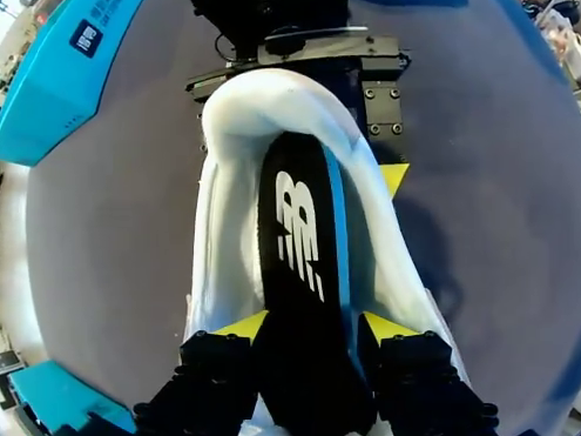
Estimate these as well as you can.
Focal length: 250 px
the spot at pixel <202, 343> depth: 81 mm
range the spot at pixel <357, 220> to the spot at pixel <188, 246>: 153 mm
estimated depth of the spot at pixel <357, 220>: 96 mm
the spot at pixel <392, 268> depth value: 90 mm
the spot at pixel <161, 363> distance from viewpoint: 198 mm
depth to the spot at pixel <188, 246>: 196 mm
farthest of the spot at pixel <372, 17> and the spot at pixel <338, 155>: The spot at pixel <372, 17>
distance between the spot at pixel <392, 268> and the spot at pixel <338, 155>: 48 mm
